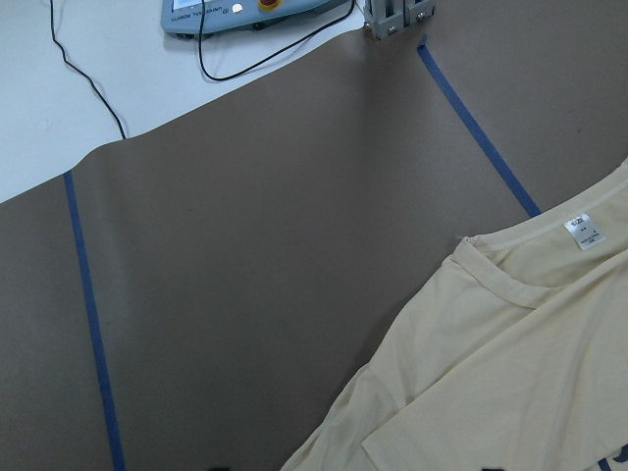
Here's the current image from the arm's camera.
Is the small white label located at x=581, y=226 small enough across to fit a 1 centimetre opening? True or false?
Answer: False
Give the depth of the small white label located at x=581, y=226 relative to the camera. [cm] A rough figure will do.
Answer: 36
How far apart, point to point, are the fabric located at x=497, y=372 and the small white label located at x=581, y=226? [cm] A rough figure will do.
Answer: 14
